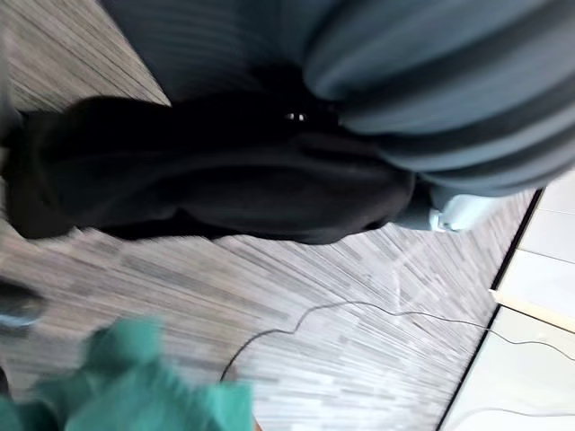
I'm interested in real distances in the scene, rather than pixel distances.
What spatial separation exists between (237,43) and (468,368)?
2.639 meters

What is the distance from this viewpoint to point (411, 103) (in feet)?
0.183

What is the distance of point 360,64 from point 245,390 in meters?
0.362

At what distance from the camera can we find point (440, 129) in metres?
0.060

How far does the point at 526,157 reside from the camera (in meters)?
0.062

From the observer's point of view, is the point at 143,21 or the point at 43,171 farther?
the point at 43,171

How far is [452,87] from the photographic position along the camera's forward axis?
5.1cm

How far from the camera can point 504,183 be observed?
0.070 meters

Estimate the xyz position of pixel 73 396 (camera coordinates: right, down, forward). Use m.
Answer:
(-0.127, 0.098, 0.154)

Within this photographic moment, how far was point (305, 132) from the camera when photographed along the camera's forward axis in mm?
86

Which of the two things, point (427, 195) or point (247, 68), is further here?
point (427, 195)

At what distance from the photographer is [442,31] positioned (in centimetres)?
4.5

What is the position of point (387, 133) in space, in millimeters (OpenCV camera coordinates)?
(24, -23, 70)

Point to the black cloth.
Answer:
[224,180]

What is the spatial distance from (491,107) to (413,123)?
1.4 cm

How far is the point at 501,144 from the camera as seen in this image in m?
0.058

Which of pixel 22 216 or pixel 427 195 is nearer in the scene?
pixel 427 195

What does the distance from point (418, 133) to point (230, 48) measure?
5.3 cm
